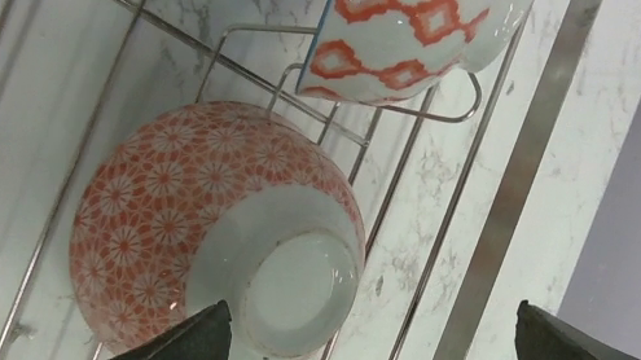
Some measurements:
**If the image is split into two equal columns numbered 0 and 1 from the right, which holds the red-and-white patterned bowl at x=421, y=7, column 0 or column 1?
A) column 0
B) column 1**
A

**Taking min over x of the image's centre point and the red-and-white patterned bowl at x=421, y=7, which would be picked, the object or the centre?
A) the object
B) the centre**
B

